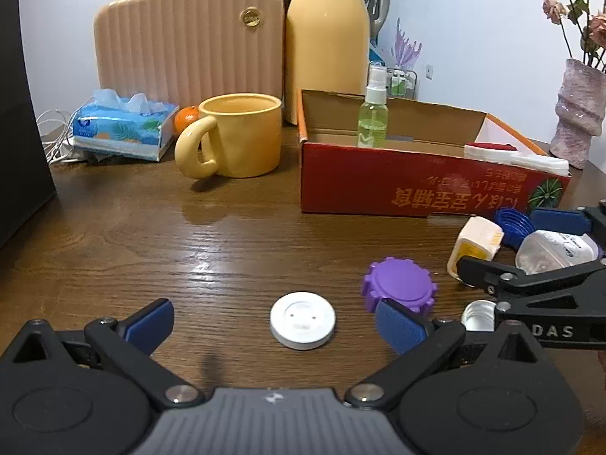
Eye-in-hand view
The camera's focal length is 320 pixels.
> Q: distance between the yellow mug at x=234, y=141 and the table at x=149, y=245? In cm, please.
~14.2 cm.
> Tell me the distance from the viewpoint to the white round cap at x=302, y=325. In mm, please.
~184 mm.
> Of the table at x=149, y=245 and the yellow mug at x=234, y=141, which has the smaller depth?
The table.
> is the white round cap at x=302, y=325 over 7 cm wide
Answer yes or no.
No.
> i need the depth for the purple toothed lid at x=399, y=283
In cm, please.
~20.0 cm.
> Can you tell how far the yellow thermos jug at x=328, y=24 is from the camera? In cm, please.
~39.7 cm.
